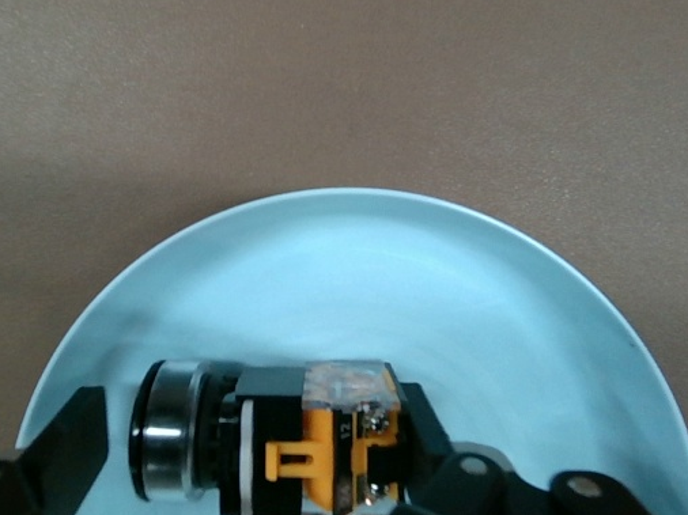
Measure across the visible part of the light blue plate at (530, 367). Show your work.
Actual span ≈ 15.6 cm
Opposite edges: (55, 354), (649, 354)
Span in pixels = 649 - 55 = 594 px
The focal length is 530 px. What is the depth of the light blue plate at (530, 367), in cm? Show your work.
Depth = focal length × actual span / span in pixels = 530 × 15.6 / 594 = 13.9 cm
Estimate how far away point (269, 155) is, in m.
0.159
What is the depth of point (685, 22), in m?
0.155
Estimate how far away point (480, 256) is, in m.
0.149
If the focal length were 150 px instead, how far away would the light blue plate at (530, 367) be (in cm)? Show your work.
Depth = focal length × actual span / span in pixels = 150 × 15.6 / 594 = 3.9 cm
